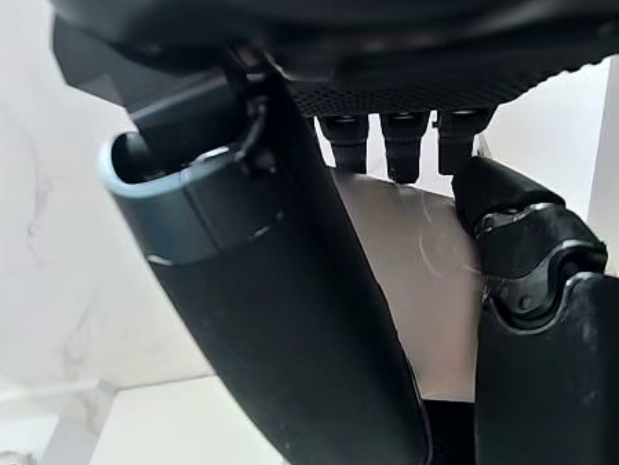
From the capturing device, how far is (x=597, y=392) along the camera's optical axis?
0.329 feet

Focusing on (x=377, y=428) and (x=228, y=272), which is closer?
(x=228, y=272)

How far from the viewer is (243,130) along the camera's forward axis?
63 mm

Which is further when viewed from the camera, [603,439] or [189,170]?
[603,439]

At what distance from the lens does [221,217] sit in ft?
0.209

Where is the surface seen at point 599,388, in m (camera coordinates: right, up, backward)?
(0.075, -0.040, -0.100)

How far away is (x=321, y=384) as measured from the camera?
3.08 inches

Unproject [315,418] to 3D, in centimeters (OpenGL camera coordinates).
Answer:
(0.1, -3.6, -8.1)

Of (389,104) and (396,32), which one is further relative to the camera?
(389,104)

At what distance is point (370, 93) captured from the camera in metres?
0.070

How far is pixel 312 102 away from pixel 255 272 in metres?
0.035

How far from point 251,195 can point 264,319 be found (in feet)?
0.071

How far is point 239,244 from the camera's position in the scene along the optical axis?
0.066 metres

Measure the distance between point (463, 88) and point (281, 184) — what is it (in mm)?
34

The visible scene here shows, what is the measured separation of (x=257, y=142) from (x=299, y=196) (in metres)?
0.011

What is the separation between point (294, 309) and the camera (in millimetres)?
71

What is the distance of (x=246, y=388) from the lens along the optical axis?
77 mm

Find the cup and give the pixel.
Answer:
(419, 298)
